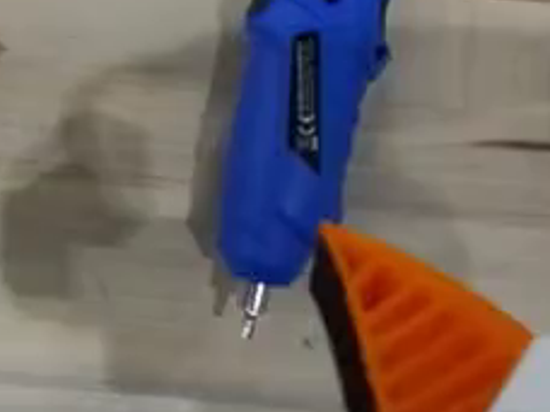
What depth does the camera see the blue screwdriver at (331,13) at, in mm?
337
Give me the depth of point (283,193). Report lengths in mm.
340
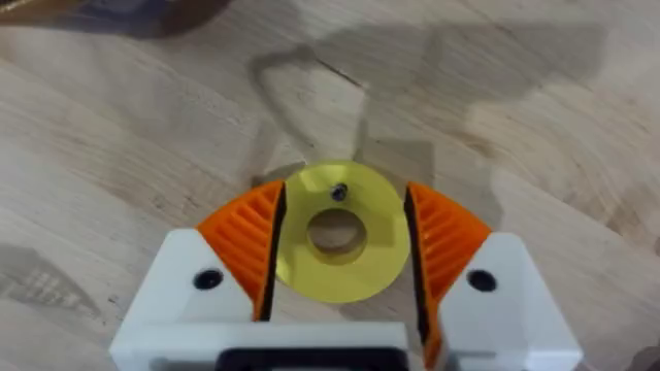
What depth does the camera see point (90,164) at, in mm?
241
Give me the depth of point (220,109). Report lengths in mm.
230
